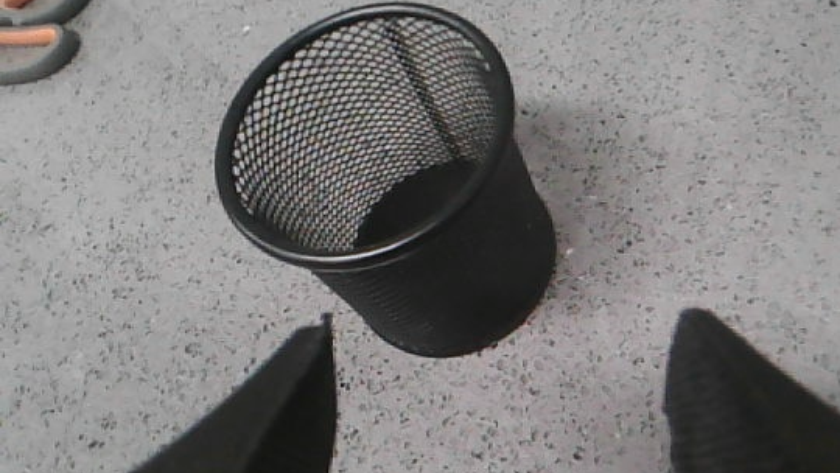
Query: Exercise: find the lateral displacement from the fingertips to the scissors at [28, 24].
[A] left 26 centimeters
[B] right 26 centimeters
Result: [A]
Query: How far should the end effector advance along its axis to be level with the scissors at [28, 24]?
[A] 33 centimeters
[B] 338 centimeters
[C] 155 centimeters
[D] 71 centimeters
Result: [A]
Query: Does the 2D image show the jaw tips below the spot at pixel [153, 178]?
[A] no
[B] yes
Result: [B]
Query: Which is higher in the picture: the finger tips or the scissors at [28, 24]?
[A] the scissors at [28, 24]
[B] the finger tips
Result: [A]
